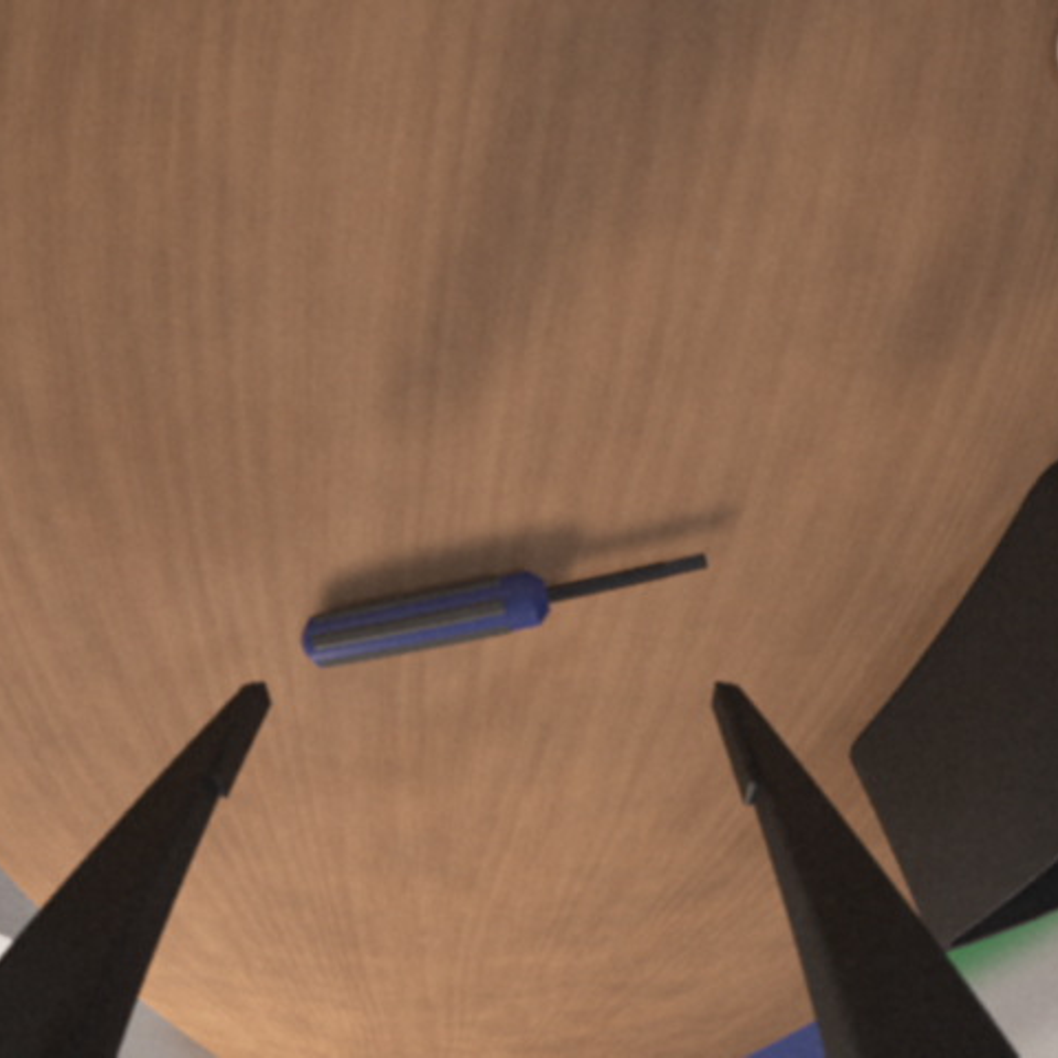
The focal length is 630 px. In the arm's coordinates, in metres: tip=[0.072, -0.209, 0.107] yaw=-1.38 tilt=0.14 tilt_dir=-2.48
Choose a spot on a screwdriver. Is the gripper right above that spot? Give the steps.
Screwdriver: pixel (461, 613)
Spot straight below the gripper: (483, 588)
Gap right in the picture ≈ -0.005 m
Gap up in the picture ≈ -0.004 m
Picture right, in the arm's axes = (cos(yaw), sin(yaw)) = (cos(-1.38), sin(-1.38)) = (0.190, -0.982)
Picture up, in the arm's axes = (-sin(yaw), cos(yaw)) = (0.982, 0.190)
Move = gap right × picture right + gap up × picture up = -0.005 × (0.190, -0.982) + (-0.004) × (0.982, 0.190) = (-0.005, 0.004) m
Target = tip + move = (0.072, -0.209) + (-0.005, 0.004) = (0.067, -0.205) m
Distance to move = √((-0.005)² + 0.004²) = 0.006 m
Lined up (within 0.02 m)? 0.006 < 0.02, so yes
